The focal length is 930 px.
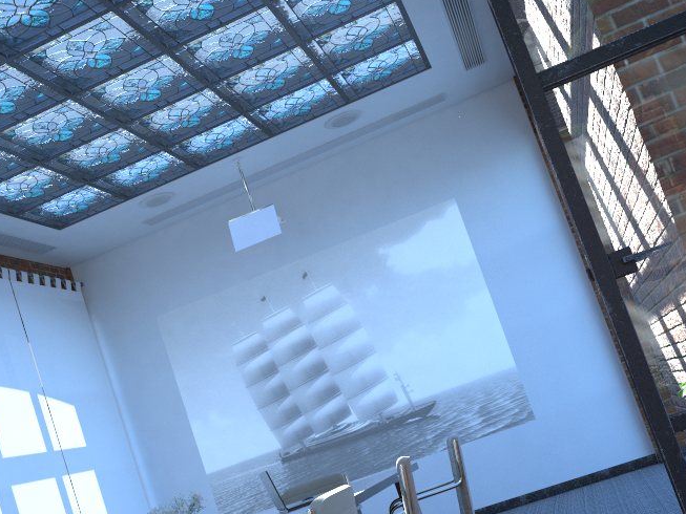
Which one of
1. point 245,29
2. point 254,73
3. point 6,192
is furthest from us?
point 6,192

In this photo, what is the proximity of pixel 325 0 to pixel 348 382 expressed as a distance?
422cm

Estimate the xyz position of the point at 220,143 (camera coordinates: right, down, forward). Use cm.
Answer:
(-110, -101, 846)

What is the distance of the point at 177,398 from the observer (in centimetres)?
995

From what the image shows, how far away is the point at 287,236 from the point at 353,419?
2.05 meters

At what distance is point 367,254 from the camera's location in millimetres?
9653

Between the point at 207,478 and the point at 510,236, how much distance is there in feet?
13.3

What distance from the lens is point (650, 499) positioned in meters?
6.70

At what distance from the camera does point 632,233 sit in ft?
6.96

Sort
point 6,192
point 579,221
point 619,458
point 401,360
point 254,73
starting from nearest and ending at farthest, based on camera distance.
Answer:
point 579,221 < point 254,73 < point 6,192 < point 619,458 < point 401,360

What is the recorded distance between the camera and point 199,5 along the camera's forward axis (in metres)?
6.09

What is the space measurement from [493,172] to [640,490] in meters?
3.53

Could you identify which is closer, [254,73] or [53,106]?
[53,106]

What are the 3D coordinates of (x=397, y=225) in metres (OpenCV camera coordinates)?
(0.56, -0.32, 9.61)

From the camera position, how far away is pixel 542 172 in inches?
367

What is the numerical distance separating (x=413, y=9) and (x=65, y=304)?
16.3ft

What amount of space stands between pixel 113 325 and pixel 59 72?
14.7ft

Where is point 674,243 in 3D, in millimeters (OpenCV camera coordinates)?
(736, -27, 2095)

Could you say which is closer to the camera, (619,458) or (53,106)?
(53,106)

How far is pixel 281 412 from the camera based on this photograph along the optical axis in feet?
31.7

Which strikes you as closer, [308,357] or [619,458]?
[619,458]

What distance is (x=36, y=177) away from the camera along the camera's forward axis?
7779mm

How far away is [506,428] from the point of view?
9095 millimetres
